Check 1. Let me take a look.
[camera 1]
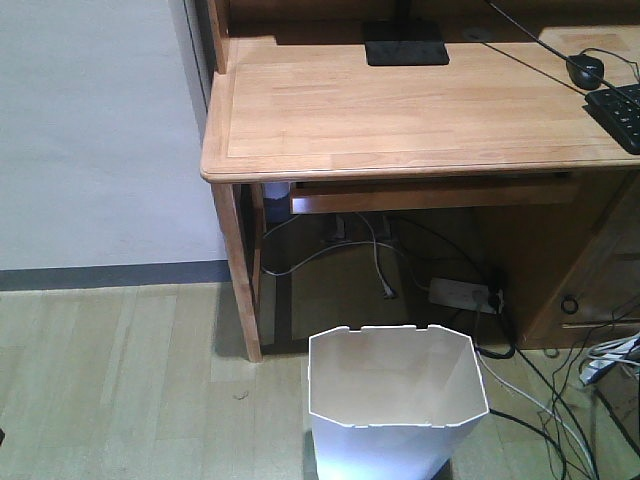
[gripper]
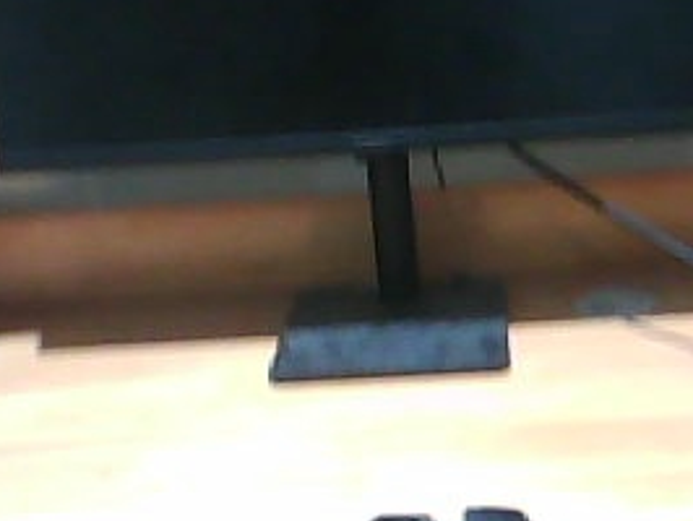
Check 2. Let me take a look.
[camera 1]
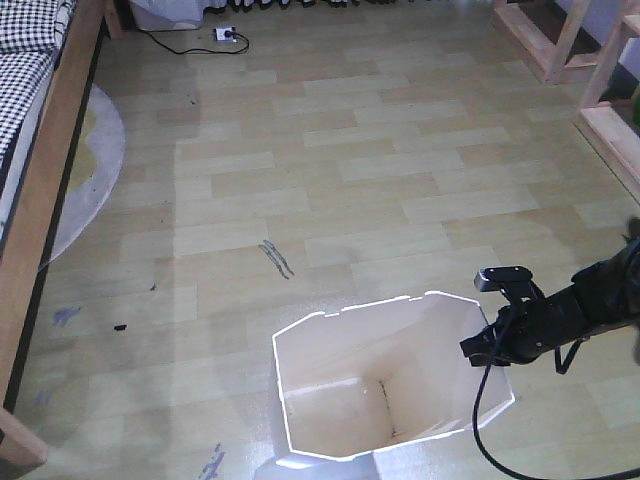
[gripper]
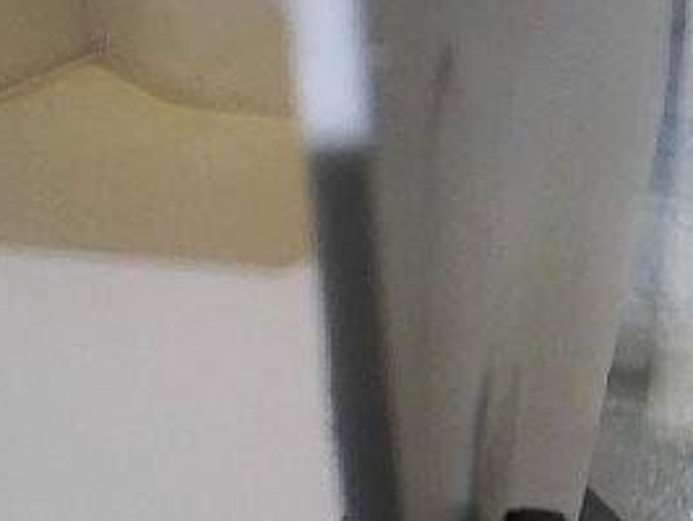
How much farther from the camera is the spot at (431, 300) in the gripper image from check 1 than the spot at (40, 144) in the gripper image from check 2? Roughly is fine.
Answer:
45 cm
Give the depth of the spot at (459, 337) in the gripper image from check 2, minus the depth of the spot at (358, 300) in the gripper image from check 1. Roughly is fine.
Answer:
-95 cm
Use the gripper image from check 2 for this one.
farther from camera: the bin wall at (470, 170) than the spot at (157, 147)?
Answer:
Nope
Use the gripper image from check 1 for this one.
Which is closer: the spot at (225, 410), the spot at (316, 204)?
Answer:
The spot at (225, 410)
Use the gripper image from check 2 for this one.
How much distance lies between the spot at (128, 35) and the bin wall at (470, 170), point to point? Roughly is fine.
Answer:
55 cm
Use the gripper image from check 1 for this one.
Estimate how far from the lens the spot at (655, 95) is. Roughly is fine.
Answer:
89 cm
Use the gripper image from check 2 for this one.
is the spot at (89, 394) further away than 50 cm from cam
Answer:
Nope
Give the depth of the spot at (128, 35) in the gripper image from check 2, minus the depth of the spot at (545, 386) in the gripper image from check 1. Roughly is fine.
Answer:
-25 cm
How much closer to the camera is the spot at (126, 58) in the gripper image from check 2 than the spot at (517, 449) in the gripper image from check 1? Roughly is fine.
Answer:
11 cm
